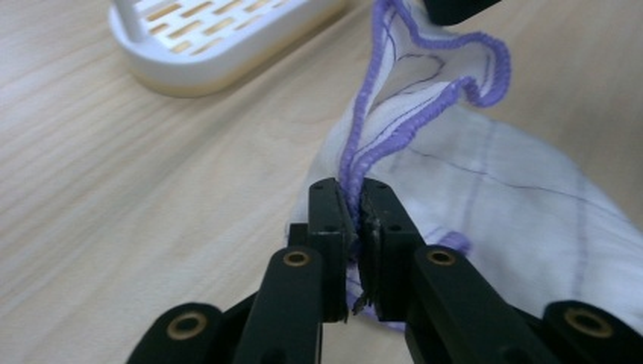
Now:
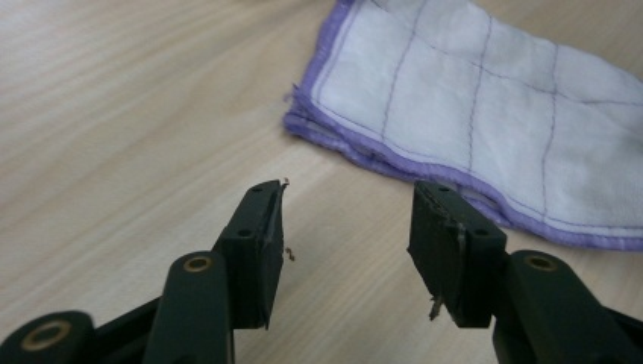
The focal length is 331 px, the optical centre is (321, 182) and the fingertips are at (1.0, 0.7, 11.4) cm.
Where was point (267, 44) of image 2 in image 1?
[214, 160]
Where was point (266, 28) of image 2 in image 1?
[211, 139]
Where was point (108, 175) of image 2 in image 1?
out of view
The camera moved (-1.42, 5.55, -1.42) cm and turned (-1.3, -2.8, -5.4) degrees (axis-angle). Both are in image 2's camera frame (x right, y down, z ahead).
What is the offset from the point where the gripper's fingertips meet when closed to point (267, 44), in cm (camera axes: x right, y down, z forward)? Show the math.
Match in image 1: (214, 160)
Lens distortion: small
With the camera's turn undone = (214, 160) rotated by (1.3, 2.8, 5.4) degrees = (234, 144)
Parallax in y = 144 - 44 = 100 px
Pixels from centre = 144 - 182 = -38 px
Depth = (focal length · move down - pixels from centre · move ahead) / parallax = (331 · 5.55 - (-38) · (-1.42)) / 100 = (1837.05 - 53.96) / 100 = 1783.09 / 100 = 17.8 cm
Right of the camera = (x - centre x) · depth / focal length = (267 - 321) · 17.8 / 331 = -2.9 cm
Down from the camera = (y - centre y) · depth / focal length = (44 - 182) · 17.8 / 331 = -7.4 cm
Offset = (right, down, depth) - fingertips = (-2.9, -7.4, 17.8) - (1.0, 0.7, 11.4) = (-3.9, -8.1, 6.4) cm
Is that point where the fingertips would close? no
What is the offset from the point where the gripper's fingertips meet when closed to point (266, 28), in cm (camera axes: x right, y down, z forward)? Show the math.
Match in image 1: (211, 139)
Lens distortion: small
With the camera's turn undone = (211, 139) rotated by (1.3, 2.8, 5.4) degrees = (233, 123)
Parallax in y = 123 - 28 = 95 px
Pixels from centre = 123 - 182 = -59 px
Depth = (focal length · move down - pixels from centre · move ahead) / parallax = (331 · 5.55 - (-59) · (-1.42)) / 95 = (1837.05 - 83.78) / 95 = 1753.27 / 95 = 18.5 cm
Right of the camera = (x - centre x) · depth / focal length = (266 - 321) · 18.5 / 331 = -3.1 cm
Down from the camera = (y - centre y) · depth / focal length = (28 - 182) · 18.5 / 331 = -8.6 cm
Offset = (right, down, depth) - fingertips = (-3.1, -8.6, 18.5) - (1.0, 0.7, 11.4) = (-4.1, -9.3, 7.1) cm
Is that point where the fingertips would close? no
